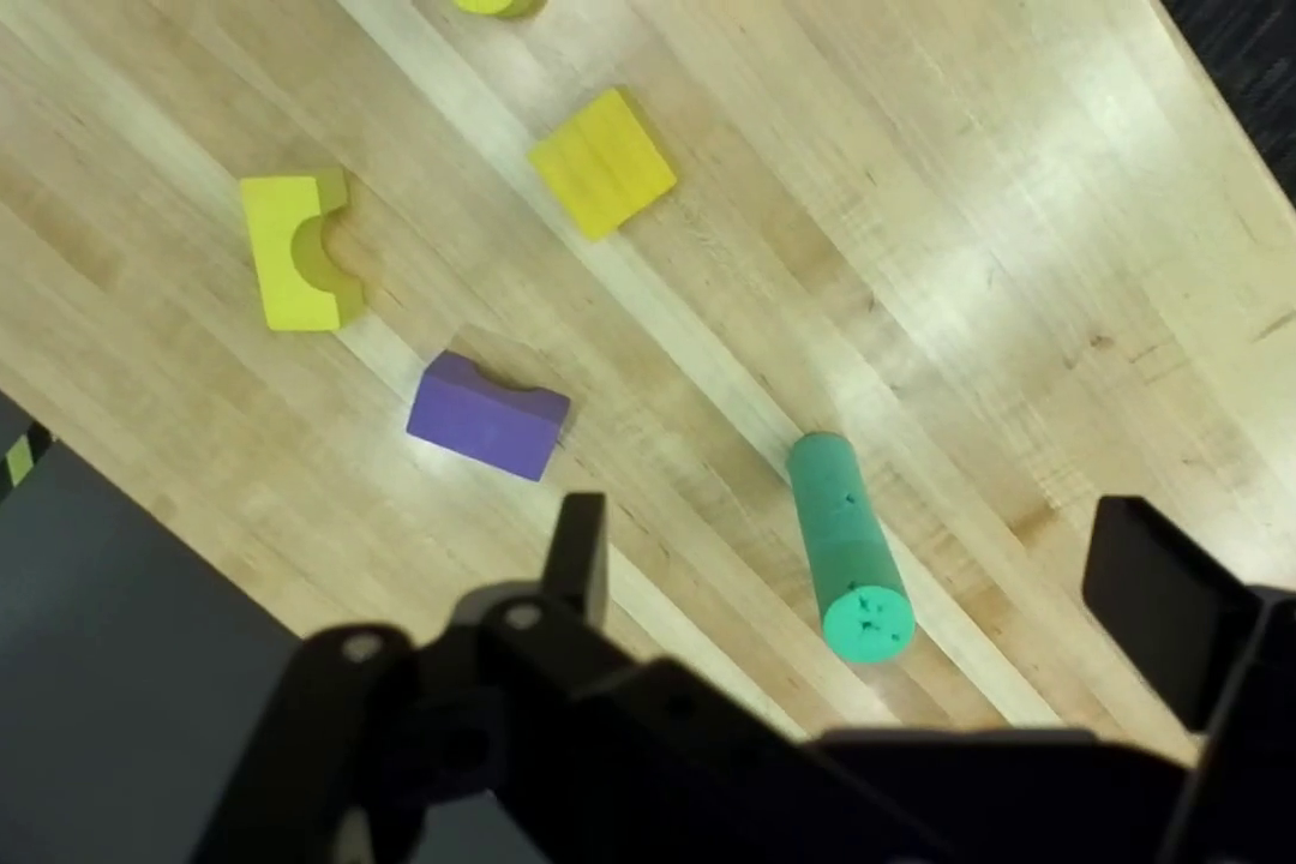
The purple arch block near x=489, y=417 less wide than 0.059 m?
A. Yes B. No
A
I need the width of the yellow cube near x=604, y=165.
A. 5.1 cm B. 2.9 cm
A
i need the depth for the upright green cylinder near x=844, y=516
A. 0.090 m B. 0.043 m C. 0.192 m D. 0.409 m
D
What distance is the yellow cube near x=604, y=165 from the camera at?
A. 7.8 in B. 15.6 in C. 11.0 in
B
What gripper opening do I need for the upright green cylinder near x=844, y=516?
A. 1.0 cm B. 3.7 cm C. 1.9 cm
B
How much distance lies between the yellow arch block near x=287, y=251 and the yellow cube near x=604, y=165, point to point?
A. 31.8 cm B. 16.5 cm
B
